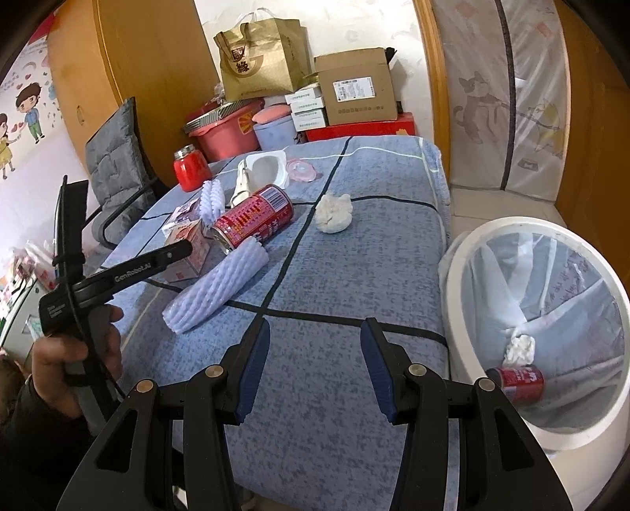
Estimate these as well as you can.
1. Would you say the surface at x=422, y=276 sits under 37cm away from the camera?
yep
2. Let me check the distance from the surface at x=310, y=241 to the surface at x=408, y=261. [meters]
Estimated: 0.101m.
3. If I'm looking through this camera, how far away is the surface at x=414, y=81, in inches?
It's roughly 25.8in from the lens.
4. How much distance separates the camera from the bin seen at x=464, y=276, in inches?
It's about 7.1in away.
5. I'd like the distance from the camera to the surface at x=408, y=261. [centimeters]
About 19.8cm.
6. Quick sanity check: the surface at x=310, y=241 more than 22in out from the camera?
nope
